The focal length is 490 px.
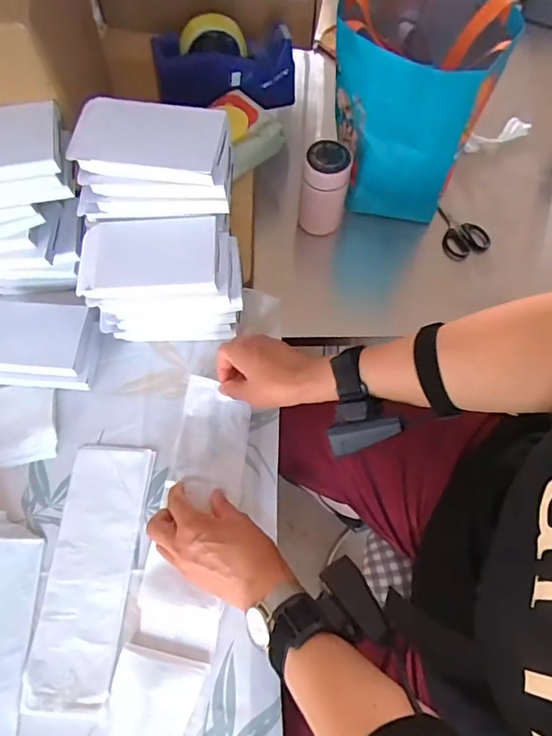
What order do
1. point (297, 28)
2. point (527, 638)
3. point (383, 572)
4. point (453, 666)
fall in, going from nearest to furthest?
point (527, 638) → point (453, 666) → point (383, 572) → point (297, 28)

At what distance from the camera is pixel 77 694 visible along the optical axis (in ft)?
1.53

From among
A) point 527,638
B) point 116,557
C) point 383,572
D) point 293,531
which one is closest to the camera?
point 527,638

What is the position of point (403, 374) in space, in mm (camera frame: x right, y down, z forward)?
(112, 6, 433)

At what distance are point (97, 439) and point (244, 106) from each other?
19.91 inches

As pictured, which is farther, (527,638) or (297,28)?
(297,28)

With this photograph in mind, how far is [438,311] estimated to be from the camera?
84.0 centimetres

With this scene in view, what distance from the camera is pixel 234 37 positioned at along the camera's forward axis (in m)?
0.71

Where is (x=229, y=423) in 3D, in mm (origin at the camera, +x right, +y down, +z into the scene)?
(-55, 65, 579)

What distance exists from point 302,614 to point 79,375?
0.37 meters

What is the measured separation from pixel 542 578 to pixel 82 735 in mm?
445

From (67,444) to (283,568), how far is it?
29.7 cm

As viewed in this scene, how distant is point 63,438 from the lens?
1.867ft

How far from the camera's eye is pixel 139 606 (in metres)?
0.50

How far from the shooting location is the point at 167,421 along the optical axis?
58.0cm

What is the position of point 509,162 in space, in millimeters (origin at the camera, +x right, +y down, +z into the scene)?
(396, -350, 839)

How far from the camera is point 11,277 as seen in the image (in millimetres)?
626

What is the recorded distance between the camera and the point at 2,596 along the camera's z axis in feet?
1.64

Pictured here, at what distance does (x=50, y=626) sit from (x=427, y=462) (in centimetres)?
42.0

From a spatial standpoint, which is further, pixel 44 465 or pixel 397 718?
pixel 44 465

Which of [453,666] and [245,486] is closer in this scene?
[453,666]

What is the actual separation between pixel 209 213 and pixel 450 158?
1.157 feet

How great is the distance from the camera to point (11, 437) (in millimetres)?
568
